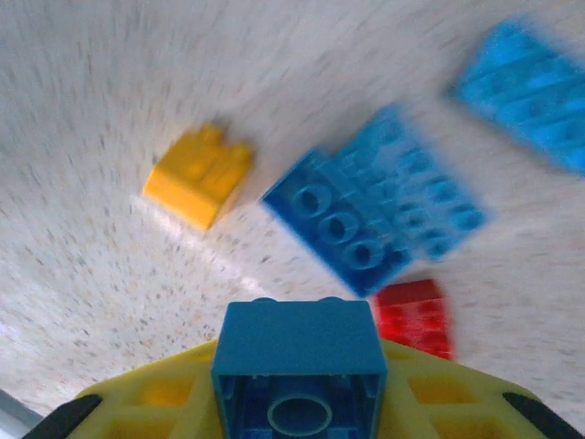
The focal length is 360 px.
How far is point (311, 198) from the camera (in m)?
0.15
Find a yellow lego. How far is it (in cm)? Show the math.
Position in the image: (196, 180)
Edge pixels: (166, 151), (236, 194)
Span in the image = sqrt((236 - 166)**2 + (194 - 151)**2) = 82 px
Actual span ~ 3.3 cm
Distance = focal length * actual span / span in the image = 360 * 3.3 / 82 = 14.5 cm
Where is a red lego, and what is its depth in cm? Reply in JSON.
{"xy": [411, 315], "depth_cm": 16.1}
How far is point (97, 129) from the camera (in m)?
0.17
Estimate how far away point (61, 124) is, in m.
0.17
